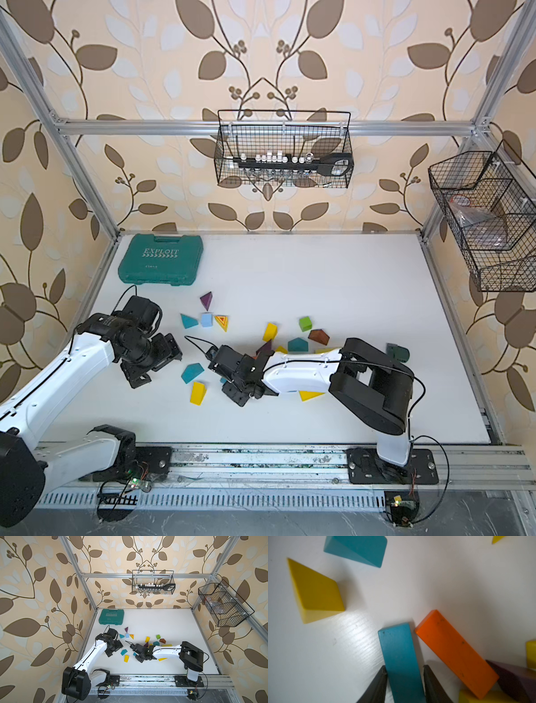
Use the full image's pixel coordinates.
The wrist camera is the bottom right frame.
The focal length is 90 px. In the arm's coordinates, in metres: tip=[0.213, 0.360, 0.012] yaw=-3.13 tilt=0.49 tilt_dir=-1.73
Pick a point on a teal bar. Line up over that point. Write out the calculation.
Teal bar: at (398, 651)
Where the gripper would land: (404, 671)
Offset right in the image ≈ -0.006 m
Offset up in the image ≈ 0.021 m
Image right, in the arm's axes = (cos(yaw), sin(yaw)) = (cos(-3.13), sin(-3.13)) = (-1.000, -0.012)
Image up, in the arm's axes = (-sin(yaw), cos(yaw)) = (0.012, -1.000)
Move = offset right × image right + offset up × image up = -0.006 × (-1.000, -0.012) + 0.021 × (0.012, -1.000) = (0.006, -0.021) m
Target = tip + move = (0.213, 0.360) + (0.006, -0.021) = (0.219, 0.339) m
Length of the move = √(0.006² + (-0.021)²) = 0.022 m
Lined up before the move (within 0.02 m)? 0.022 ≥ 0.02, so no
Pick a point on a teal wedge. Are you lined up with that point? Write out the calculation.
Teal wedge: at (358, 548)
Where the gripper would land: (404, 671)
Offset right in the image ≈ -0.041 m
Offset up in the image ≈ 0.105 m
Image right, in the arm's axes = (cos(yaw), sin(yaw)) = (cos(-3.13), sin(-3.13)) = (-1.000, -0.012)
Image up, in the arm's axes = (-sin(yaw), cos(yaw)) = (0.012, -1.000)
Move = offset right × image right + offset up × image up = -0.041 × (-1.000, -0.012) + 0.105 × (0.012, -1.000) = (0.042, -0.105) m
Target = tip + move = (0.213, 0.360) + (0.042, -0.105) = (0.255, 0.255) m
Length of the move = √(0.042² + (-0.105)²) = 0.113 m
Lined up (within 0.02 m)? 0.113 ≥ 0.02, so no
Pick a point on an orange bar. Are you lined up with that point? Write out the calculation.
Orange bar: at (455, 651)
Where the gripper would land: (404, 671)
Offset right in the image ≈ 0.049 m
Offset up in the image ≈ 0.020 m
Image right, in the arm's axes = (cos(yaw), sin(yaw)) = (cos(-3.13), sin(-3.13)) = (-1.000, -0.012)
Image up, in the arm's axes = (-sin(yaw), cos(yaw)) = (0.012, -1.000)
Move = offset right × image right + offset up × image up = 0.049 × (-1.000, -0.012) + 0.020 × (0.012, -1.000) = (-0.049, -0.021) m
Target = tip + move = (0.213, 0.360) + (-0.049, -0.021) = (0.164, 0.339) m
Length of the move = √((-0.049)² + (-0.021)²) = 0.053 m
Lined up (within 0.02 m)? 0.053 ≥ 0.02, so no
